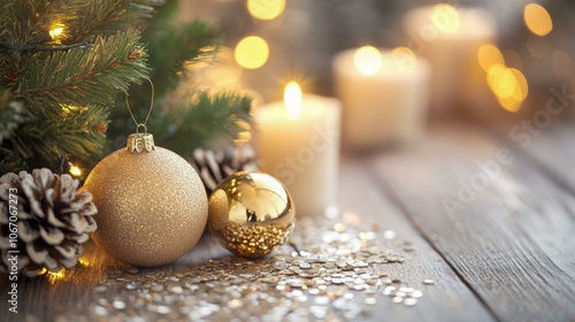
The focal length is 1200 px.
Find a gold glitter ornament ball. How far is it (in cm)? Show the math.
Location: (146, 204)
Opposite edges: (128, 139), (168, 262)
Size in the image = sqrt((168 - 128)**2 + (262 - 139)**2) = 129 px
Physical size ~ 8.1 cm
Distance from the camera = focal length * physical size / size in the image = 1200 * 8.1 / 129 = 75.3 cm
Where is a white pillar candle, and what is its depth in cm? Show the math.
Location: (301, 147)
Opposite edges: (288, 84), (315, 214)
Size in the image = sqrt((315 - 288)**2 + (214 - 84)**2) = 133 px
Physical size ~ 9.9 cm
Distance from the camera = focal length * physical size / size in the image = 1200 * 9.9 / 133 = 89.3 cm
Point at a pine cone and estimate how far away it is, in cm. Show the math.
Location: (222, 163)
Opposite edges: (196, 169), (254, 156)
Size in the image = sqrt((254 - 196)**2 + (169 - 156)**2) = 59 px
Physical size ~ 4.3 cm
Distance from the camera = focal length * physical size / size in the image = 1200 * 4.3 / 59 = 87.5 cm
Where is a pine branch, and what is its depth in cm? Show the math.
Location: (83, 75)
Opposite edges: (13, 98), (144, 53)
Size in the image = sqrt((144 - 13)**2 + (98 - 53)**2) = 139 px
Physical size ~ 8.6 cm
Distance from the camera = focal length * physical size / size in the image = 1200 * 8.6 / 139 = 74.2 cm
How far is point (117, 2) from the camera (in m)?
0.764
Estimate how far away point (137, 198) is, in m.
0.744
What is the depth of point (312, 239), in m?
0.835
